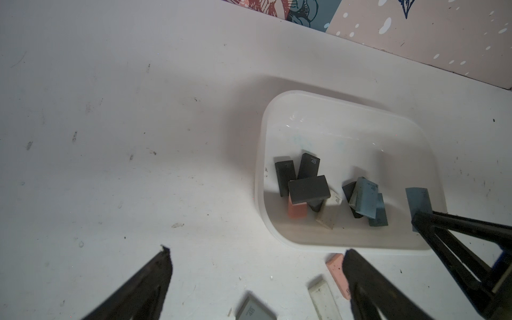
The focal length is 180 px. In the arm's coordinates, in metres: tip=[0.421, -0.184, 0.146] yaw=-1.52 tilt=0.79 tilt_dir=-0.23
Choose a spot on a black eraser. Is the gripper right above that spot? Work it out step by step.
Black eraser: at (310, 162)
Going straight down, the gripper lands at: (226, 232)
Error right in the image ≈ 0.112 m
Error up in the image ≈ 0.083 m
Image right, in the arm's axes = (cos(yaw), sin(yaw)) = (cos(-1.52), sin(-1.52)) = (0.051, -0.999)
Image up, in the arm's axes = (-sin(yaw), cos(yaw)) = (0.999, 0.051)
Move = error right * image right + error up * image up = 0.112 * (0.051, -0.999) + 0.083 * (0.999, 0.051) = (0.089, -0.108) m
Goal = tip + move = (0.421, -0.184) + (0.089, -0.108) = (0.510, -0.292) m
Length of the move = sqrt(0.089^2 + (-0.108)^2) = 0.140 m
Lined up (within 0.02 m)? 0.140 >= 0.02, so no
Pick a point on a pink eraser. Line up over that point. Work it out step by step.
Pink eraser: at (297, 210)
Going straight down, the gripper lands at: (226, 232)
Error right in the image ≈ 0.086 m
Error up in the image ≈ 0.024 m
Image right, in the arm's axes = (cos(yaw), sin(yaw)) = (cos(-1.52), sin(-1.52)) = (0.051, -0.999)
Image up, in the arm's axes = (-sin(yaw), cos(yaw)) = (0.999, 0.051)
Move = error right * image right + error up * image up = 0.086 * (0.051, -0.999) + 0.024 * (0.999, 0.051) = (0.028, -0.085) m
Goal = tip + move = (0.421, -0.184) + (0.028, -0.085) = (0.449, -0.269) m
Length of the move = sqrt(0.028^2 + (-0.085)^2) = 0.089 m
Lined up before the move (within 0.02 m)? 0.089 >= 0.02, so no
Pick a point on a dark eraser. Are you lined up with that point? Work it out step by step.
Dark eraser: at (308, 189)
Going straight down, the gripper lands at: (226, 232)
Error right in the image ≈ 0.088 m
Error up in the image ≈ 0.046 m
Image right, in the arm's axes = (cos(yaw), sin(yaw)) = (cos(-1.52), sin(-1.52)) = (0.051, -0.999)
Image up, in the arm's axes = (-sin(yaw), cos(yaw)) = (0.999, 0.051)
Move = error right * image right + error up * image up = 0.088 * (0.051, -0.999) + 0.046 * (0.999, 0.051) = (0.050, -0.086) m
Goal = tip + move = (0.421, -0.184) + (0.050, -0.086) = (0.471, -0.270) m
Length of the move = sqrt(0.050^2 + (-0.086)^2) = 0.099 m
Lined up (within 0.02 m)? 0.099 >= 0.02, so no
